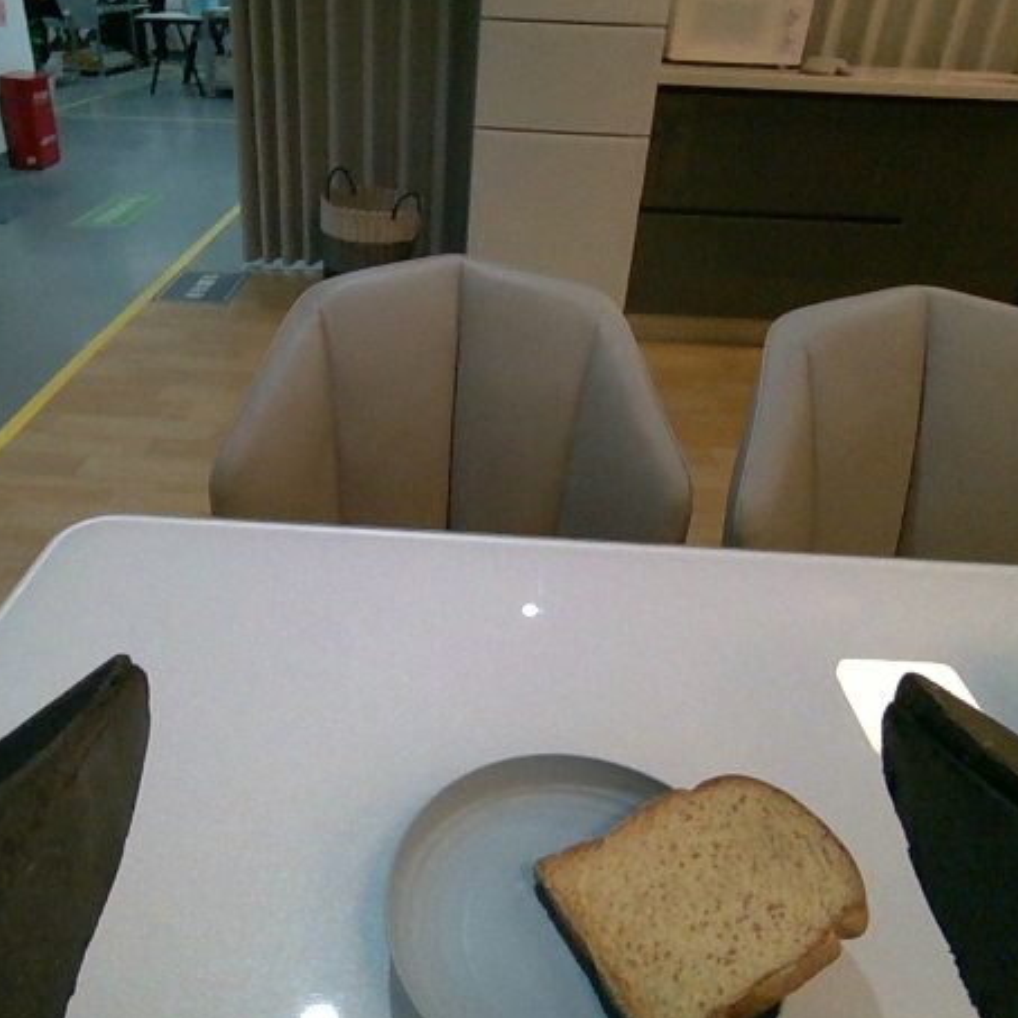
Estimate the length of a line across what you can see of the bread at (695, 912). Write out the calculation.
True size ≈ 14.0 cm
Endpoints: (587, 970), (835, 838)
Size in pixels = sqrt((835 - 587)^2 + (970 - 838)^2) = 281 px
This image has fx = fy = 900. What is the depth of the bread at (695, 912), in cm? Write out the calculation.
Depth = focal length * true size / size in pixels = 900 * 14.0 / 281 = 44.8 cm
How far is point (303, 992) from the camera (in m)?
0.43
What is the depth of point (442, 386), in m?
0.93
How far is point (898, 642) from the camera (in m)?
0.69
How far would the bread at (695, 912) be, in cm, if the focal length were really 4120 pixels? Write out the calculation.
Depth = focal length * true size / size in pixels = 4120 * 14.0 / 281 = 205.3 cm
